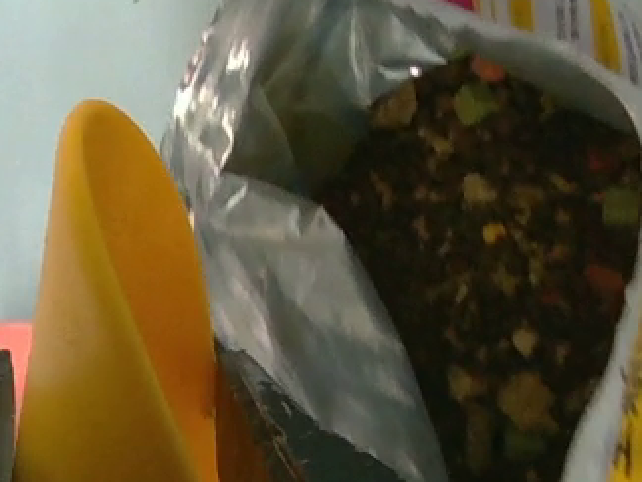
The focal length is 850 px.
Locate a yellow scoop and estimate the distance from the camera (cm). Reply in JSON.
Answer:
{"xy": [115, 292], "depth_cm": 11.4}

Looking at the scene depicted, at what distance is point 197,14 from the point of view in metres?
0.682

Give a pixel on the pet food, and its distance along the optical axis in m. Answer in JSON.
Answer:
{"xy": [494, 292], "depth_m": 0.351}

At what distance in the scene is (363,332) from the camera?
0.958 ft

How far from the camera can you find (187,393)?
0.456 ft

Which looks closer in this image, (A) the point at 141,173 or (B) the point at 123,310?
(B) the point at 123,310

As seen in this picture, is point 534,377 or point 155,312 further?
point 534,377

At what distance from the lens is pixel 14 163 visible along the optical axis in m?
0.789

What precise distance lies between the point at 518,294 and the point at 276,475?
265mm

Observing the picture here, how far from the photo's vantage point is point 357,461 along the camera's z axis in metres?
0.100

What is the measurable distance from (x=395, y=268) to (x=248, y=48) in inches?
5.26

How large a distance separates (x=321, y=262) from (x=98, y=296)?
189 mm

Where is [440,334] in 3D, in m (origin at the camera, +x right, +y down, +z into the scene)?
(0.046, 0.038, 0.360)

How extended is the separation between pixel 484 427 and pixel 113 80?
49.3 cm

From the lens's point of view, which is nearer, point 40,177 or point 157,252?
point 157,252

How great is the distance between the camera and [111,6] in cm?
74.3

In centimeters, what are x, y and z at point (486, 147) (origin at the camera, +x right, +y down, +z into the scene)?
(6.2, -3.6, 36.0)

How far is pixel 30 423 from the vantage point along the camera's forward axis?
113 millimetres

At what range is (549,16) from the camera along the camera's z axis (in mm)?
303
